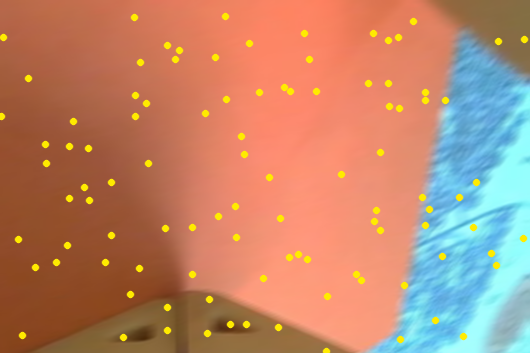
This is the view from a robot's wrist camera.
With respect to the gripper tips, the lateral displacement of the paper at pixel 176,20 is 1 mm left.
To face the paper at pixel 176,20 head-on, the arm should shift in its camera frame up.
